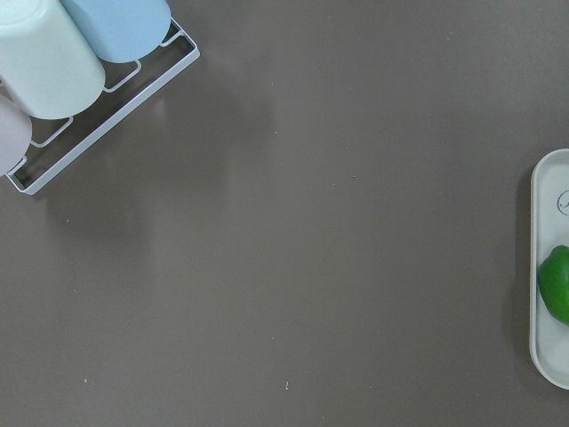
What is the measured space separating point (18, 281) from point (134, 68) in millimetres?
242

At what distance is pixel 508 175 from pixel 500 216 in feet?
0.137

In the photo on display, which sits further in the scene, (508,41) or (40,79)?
(508,41)

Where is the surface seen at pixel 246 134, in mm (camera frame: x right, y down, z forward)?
(-39, -82, 418)

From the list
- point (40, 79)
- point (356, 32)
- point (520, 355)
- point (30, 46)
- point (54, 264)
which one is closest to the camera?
point (30, 46)

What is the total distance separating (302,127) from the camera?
0.417 metres

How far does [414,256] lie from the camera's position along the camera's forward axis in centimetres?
39.5

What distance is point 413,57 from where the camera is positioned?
1.396 feet

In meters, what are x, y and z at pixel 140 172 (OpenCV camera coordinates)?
(-0.145, -0.044, 0.415)

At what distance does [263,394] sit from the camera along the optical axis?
379mm

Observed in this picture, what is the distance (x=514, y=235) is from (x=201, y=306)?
0.306m

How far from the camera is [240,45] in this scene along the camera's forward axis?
43.2 centimetres

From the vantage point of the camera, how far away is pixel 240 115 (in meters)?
0.421

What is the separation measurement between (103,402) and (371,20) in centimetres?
46.1

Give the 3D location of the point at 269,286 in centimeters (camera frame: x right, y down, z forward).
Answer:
(-1.4, 6.7, 39.4)

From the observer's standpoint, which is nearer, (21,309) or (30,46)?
(30,46)

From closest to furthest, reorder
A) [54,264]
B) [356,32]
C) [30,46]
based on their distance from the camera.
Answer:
[30,46]
[54,264]
[356,32]

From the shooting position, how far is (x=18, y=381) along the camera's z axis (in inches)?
15.23

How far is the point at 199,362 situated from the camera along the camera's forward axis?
0.385 m

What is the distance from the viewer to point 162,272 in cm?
39.9

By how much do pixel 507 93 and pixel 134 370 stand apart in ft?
1.488

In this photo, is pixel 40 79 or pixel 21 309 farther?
pixel 21 309

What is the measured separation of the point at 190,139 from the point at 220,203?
0.073 metres
